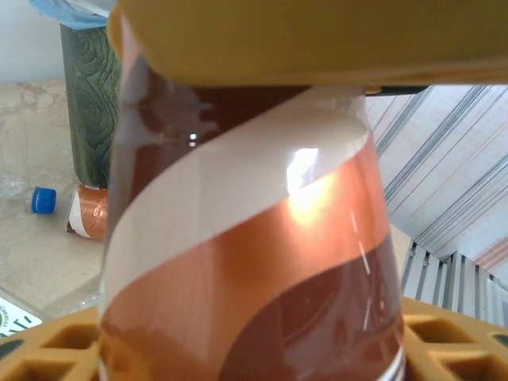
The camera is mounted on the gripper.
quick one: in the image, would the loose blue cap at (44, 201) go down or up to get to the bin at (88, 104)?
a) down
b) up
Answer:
b)
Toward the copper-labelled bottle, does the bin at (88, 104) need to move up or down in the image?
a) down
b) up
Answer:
a)
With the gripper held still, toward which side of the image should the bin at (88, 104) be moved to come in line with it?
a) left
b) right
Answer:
b)
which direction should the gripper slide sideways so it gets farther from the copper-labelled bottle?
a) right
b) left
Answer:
a)
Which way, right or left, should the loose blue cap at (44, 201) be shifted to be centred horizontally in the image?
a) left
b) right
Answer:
b)
